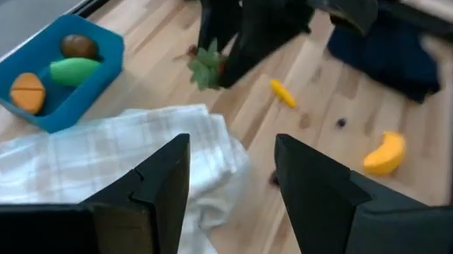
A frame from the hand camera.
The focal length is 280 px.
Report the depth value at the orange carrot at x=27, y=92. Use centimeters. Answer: The depth is 42.3 centimeters.
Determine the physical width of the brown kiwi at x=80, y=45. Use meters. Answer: 0.038 meters wide.
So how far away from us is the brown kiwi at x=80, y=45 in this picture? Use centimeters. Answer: The depth is 47.5 centimeters.
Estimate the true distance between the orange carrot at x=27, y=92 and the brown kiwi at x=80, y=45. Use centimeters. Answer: ~11.1 centimeters
